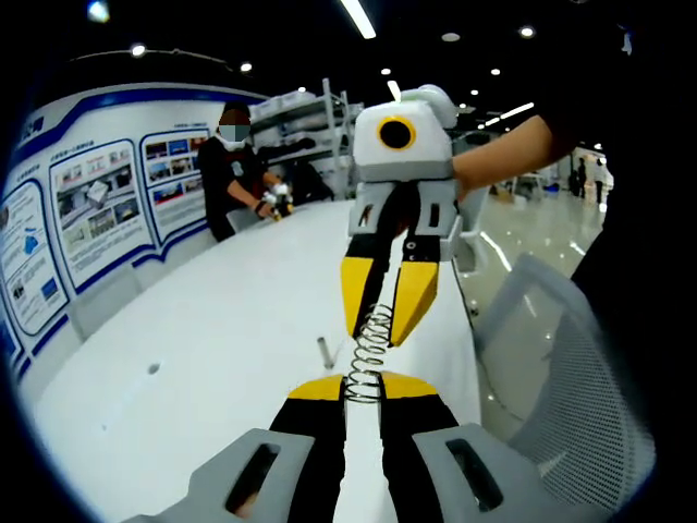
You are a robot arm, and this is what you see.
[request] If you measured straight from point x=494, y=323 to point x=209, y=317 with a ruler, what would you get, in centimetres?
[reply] 61.7
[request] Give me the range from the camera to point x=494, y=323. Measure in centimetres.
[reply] 31.4
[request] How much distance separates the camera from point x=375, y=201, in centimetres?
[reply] 17.2
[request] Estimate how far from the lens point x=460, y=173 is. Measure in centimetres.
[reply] 23.3
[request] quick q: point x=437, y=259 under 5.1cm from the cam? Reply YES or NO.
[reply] NO
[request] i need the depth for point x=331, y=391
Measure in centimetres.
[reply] 8.6
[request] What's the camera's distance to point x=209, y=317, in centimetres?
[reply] 49.0
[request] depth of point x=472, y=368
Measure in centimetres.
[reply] 28.6
